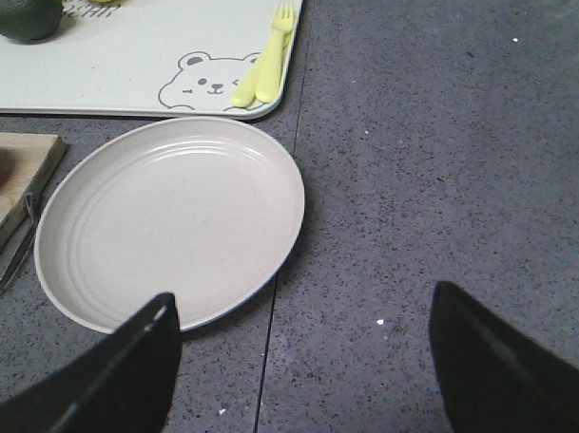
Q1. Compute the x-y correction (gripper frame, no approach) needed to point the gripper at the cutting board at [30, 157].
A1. left: 0.241 metres, down: 0.043 metres

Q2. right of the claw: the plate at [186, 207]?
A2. no

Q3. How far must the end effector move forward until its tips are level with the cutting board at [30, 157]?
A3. 0.297 metres

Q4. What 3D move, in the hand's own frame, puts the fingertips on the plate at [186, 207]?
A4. left: 0.098 metres, down: 0.073 metres, forward: 0.254 metres

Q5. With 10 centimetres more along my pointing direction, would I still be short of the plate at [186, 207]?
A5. yes

